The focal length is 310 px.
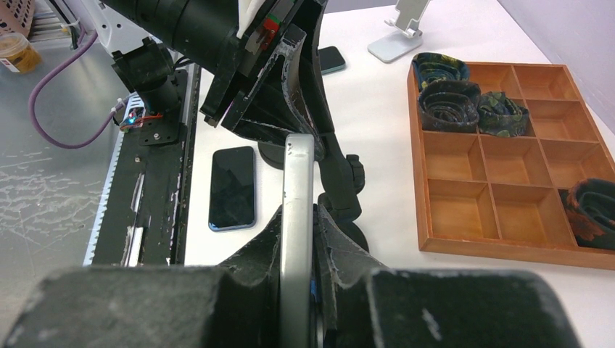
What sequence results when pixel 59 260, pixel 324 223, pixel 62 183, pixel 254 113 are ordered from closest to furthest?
1. pixel 324 223
2. pixel 254 113
3. pixel 59 260
4. pixel 62 183

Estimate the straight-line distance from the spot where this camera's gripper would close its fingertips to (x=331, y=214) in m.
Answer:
0.101

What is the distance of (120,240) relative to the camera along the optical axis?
0.462m

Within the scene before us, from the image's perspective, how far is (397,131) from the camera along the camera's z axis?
54.5 centimetres

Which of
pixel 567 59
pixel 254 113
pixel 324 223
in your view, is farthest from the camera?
pixel 567 59

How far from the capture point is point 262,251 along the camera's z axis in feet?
0.290

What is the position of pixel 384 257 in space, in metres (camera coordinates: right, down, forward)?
(0.106, 0.112, 0.428)

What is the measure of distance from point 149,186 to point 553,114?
2.248ft

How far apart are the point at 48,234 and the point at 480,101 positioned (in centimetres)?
69.2

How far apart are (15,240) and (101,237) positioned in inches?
5.28

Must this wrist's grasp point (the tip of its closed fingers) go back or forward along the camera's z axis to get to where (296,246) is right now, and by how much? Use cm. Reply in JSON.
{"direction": "back", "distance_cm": 7.4}

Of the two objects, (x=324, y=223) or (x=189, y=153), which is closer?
(x=324, y=223)

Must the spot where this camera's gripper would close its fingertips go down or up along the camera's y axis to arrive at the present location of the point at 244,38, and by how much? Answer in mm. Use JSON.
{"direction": "up", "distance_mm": 89}

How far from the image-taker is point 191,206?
49.0cm

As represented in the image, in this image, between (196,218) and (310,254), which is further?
(196,218)

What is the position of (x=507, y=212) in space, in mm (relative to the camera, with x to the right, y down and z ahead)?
(288, 54, 446)

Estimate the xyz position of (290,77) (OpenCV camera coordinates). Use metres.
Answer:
(-0.009, -0.058, 0.188)

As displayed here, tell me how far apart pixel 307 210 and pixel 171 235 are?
44.3cm

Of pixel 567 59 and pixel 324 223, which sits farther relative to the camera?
pixel 567 59

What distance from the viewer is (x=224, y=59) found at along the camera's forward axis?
179mm

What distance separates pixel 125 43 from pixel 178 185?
0.740 ft

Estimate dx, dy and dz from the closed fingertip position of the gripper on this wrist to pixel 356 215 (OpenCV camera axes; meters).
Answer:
(0.041, 0.015, 0.099)

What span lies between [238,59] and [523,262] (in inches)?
17.38

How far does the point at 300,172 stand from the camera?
81 mm

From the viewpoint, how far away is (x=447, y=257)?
1.384ft

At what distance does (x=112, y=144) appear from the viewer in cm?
56.8

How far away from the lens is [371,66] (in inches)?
25.26
